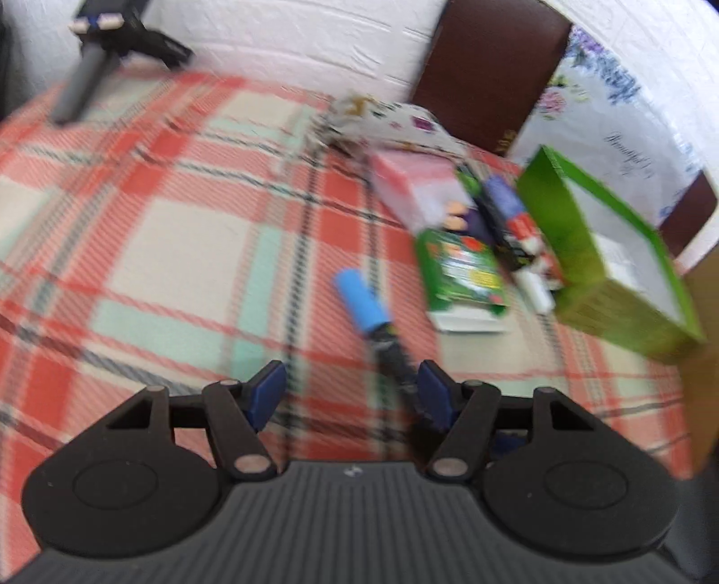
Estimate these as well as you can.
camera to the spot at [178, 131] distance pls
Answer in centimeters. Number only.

24.2

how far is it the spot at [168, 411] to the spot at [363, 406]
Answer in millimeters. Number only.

108

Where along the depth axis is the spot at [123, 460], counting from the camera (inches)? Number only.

2.0

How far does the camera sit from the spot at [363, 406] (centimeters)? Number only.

16.5

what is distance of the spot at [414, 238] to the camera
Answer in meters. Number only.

0.242

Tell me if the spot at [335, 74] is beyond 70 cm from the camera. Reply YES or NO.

NO

